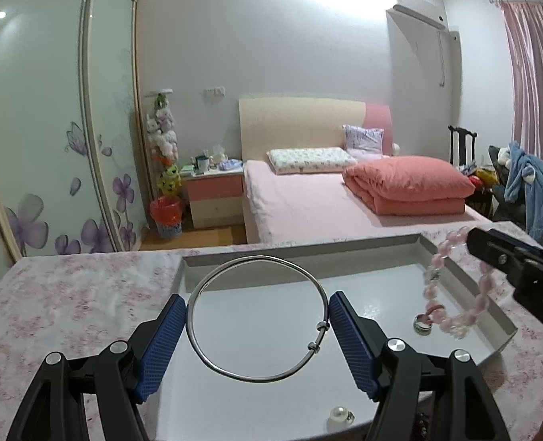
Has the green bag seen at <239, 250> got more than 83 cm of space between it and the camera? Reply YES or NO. I'd need a view that shows the green bag, and this one doesn't.
Locate a bed and estimate the distance from the camera (centimetres). <339, 205>, 128.7 cm
Tell me if the point at <205, 271> is farther away than the point at <424, 196>. Reply YES or NO. NO
Point to the nightstand. <215, 197>
Not the pixel distance, the real one: how far is the point at <360, 284> from the point at <201, 61>? (in centimetres) Tell me briefly. About 220.1 cm apart.
